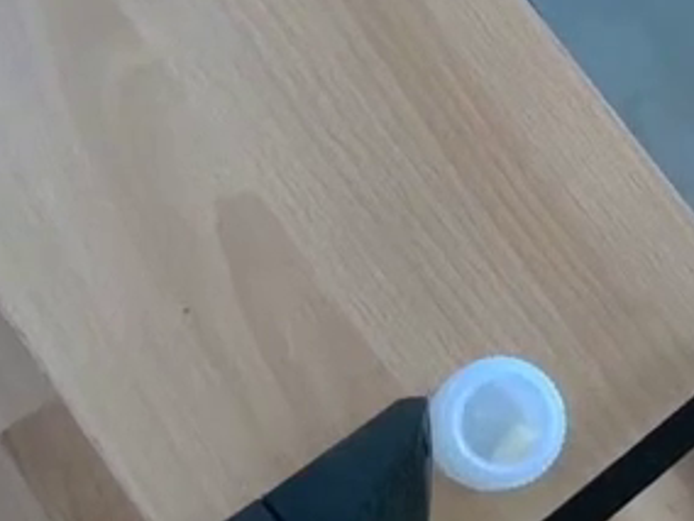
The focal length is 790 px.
At what distance from the camera does the point at [3, 118] appear in mm? A rough figure will do.
about 274 millimeters
What's the depth to the point at [621, 33] in mm? A rough figure will do.
about 1382 millimeters
Which is more close to camera, the point at [516, 453] or the point at [389, 233]?
the point at [516, 453]
In the actual world, the point at [372, 172] is how far from the point at [621, 33] in mm? A rough figure will do.
about 1277 millimeters
Report the depth value at the point at [372, 172]. (in mm) A rough figure will do.
about 266 millimeters
Guess how far the point at [262, 64] is from the lens. (in mm) A rough figure will do.
about 277 millimeters
